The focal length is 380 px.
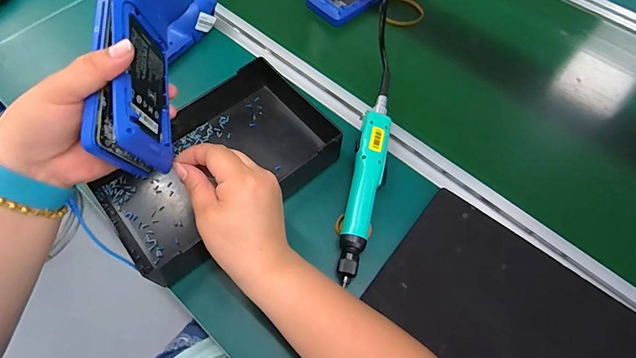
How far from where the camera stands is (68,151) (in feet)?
0.92

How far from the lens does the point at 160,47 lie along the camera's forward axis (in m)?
0.35

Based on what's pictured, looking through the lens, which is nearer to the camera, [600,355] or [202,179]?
[202,179]

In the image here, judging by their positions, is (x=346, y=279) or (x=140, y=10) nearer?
(x=140, y=10)

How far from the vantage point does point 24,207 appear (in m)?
0.28

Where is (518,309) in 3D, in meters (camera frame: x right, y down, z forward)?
(0.207, 0.135, 0.389)

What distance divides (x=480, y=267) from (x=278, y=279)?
22.8 centimetres

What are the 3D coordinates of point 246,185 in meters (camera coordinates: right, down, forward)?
(-0.056, 0.005, 0.296)

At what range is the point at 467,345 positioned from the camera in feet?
1.21

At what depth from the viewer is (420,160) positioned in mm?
487

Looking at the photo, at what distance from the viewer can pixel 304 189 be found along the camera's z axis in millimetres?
458

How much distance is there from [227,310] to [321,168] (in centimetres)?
19.4

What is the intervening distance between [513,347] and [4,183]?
453 millimetres

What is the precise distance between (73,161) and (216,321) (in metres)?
0.21

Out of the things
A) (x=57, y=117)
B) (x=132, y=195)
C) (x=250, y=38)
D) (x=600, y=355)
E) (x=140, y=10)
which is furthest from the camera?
(x=250, y=38)

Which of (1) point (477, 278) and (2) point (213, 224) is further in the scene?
(1) point (477, 278)

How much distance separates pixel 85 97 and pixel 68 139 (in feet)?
0.12

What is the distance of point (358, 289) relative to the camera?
1.314 ft

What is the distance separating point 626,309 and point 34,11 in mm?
929

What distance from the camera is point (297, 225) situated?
0.43 metres

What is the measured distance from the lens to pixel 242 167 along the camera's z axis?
0.31 meters

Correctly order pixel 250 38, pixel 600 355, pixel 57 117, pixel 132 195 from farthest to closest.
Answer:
pixel 250 38 → pixel 132 195 → pixel 600 355 → pixel 57 117

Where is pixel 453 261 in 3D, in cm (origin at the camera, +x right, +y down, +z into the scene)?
(14.6, 8.8, 40.4)
